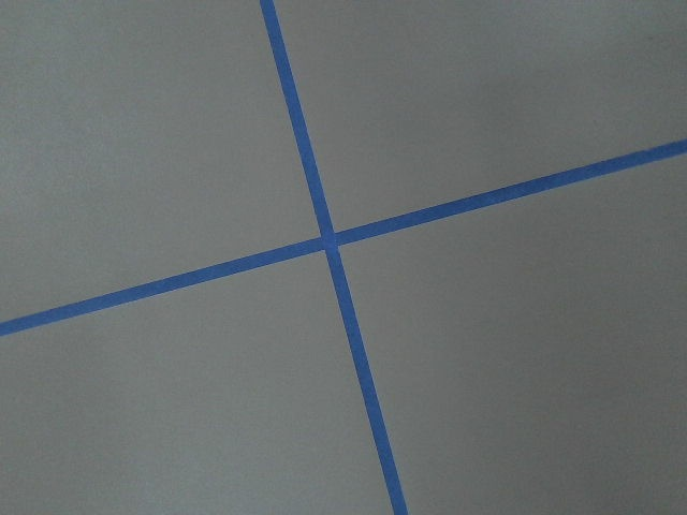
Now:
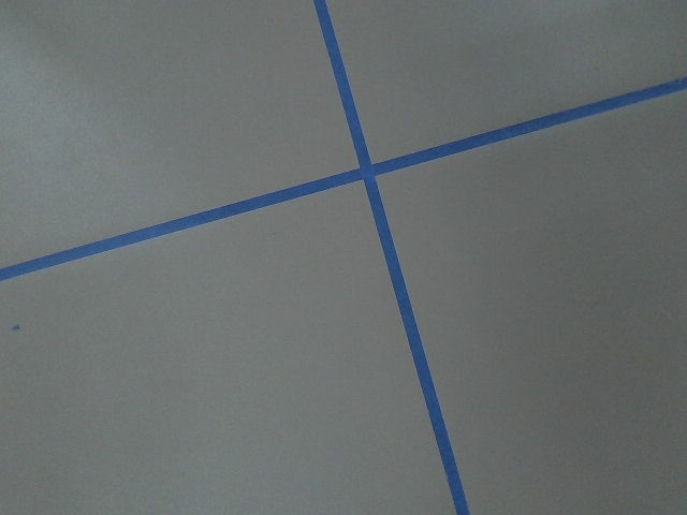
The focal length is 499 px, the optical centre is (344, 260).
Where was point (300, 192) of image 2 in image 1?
[252, 263]
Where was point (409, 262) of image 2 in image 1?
[374, 345]
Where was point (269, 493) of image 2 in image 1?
out of view
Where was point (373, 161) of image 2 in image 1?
[336, 230]
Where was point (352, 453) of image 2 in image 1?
out of view
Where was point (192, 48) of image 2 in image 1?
[132, 95]
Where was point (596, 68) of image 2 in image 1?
[594, 123]
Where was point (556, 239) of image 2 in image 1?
[541, 323]
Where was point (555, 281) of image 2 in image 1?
[539, 370]
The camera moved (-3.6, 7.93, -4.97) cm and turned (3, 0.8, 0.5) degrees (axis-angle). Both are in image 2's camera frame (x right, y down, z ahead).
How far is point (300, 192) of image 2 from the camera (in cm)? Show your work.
In image 1: (252, 263)
Lens distortion: small
Corrected for the turn = (252, 263) rotated by (-3, -0.8, -0.5) degrees = (245, 290)
Disparity in y = 290 - 192 = 98 px
Pixels from centre = 290 - 260 = 30 px
Depth = (focal length · move down - pixels from centre · move ahead) / disparity = (499 · 7.93 - 30 · (-4.97)) / 98 = (3957.07 - (-149.1)) / 98 = 4106.17 / 98 = 41.9 cm
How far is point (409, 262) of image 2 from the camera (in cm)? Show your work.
In image 1: (374, 345)
Lens distortion: small
Corrected for the turn = (374, 345) rotated by (-3, -0.8, -0.5) degrees = (368, 372)
Disparity in y = 372 - 262 = 110 px
Pixels from centre = 372 - 260 = 112 px
Depth = (focal length · move down - pixels from centre · move ahead) / disparity = (499 · 7.93 - 112 · (-4.97)) / 110 = (3957.07 - (-556.64)) / 110 = 4513.71 / 110 = 41.0 cm
